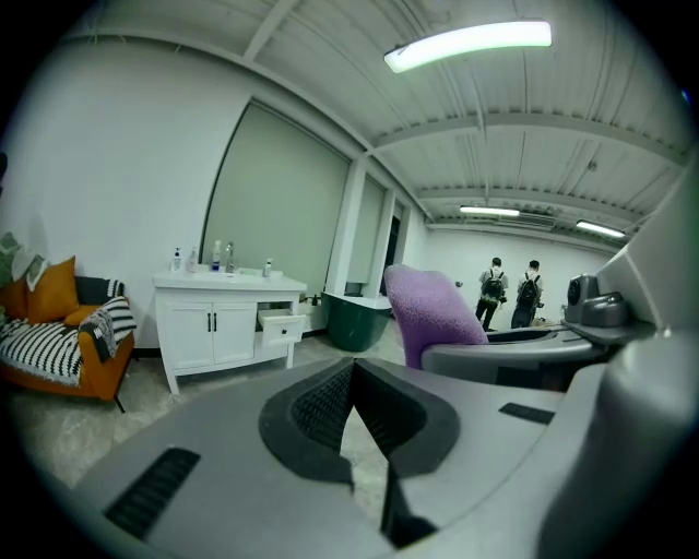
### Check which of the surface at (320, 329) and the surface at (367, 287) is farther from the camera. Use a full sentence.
In this photo, of the surface at (320, 329) and the surface at (367, 287), the more distant one is the surface at (367, 287).

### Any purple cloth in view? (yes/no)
Yes

